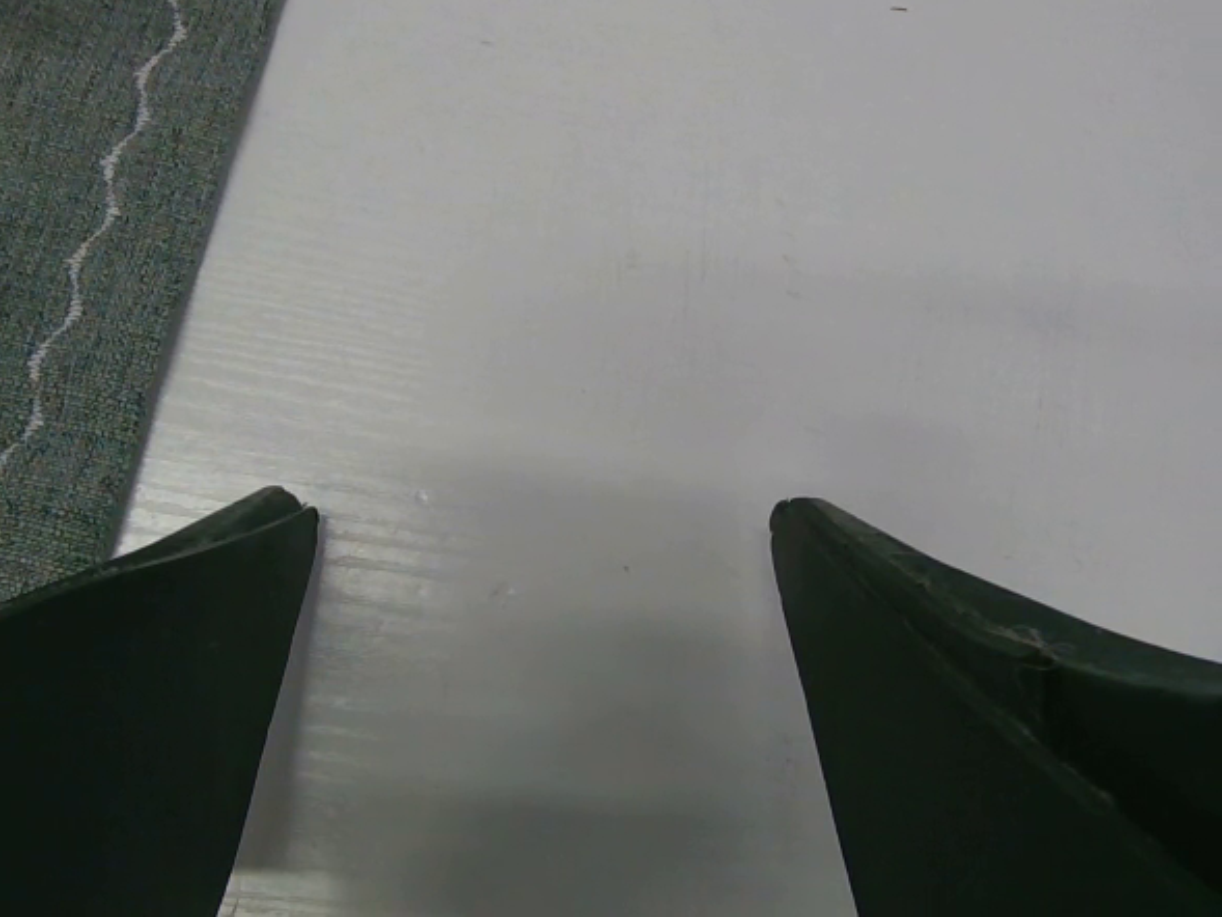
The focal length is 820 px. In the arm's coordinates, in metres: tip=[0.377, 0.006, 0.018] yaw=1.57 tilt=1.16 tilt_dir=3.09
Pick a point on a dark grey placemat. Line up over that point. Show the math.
Dark grey placemat: at (71, 102)
Going straight down, the gripper lands at: (533, 522)
Offset right in the image ≈ -0.100 m
Offset up in the image ≈ 0.086 m
Image right, in the arm's axes = (cos(yaw), sin(yaw)) = (cos(1.57), sin(1.57)) = (0.001, 1.000)
Image up, in the arm's axes = (-sin(yaw), cos(yaw)) = (-1.000, 0.001)
Move = offset right * image right + offset up * image up = -0.100 * (0.001, 1.000) + 0.086 * (-1.000, 0.001) = (-0.086, -0.100) m
Target = tip + move = (0.377, 0.006) + (-0.086, -0.100) = (0.291, -0.094) m
Length of the move = sqrt((-0.086)^2 + (-0.100)^2) = 0.132 m
Lined up before moving (within 0.02 m)? 0.132 >= 0.02, so no
